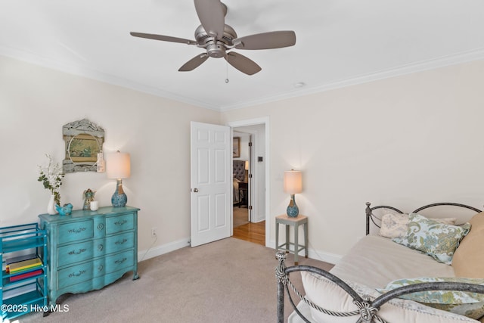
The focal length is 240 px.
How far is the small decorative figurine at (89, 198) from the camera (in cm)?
292.4
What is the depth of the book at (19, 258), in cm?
245.1
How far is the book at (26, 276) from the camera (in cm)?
225.0
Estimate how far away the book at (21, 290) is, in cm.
245.9
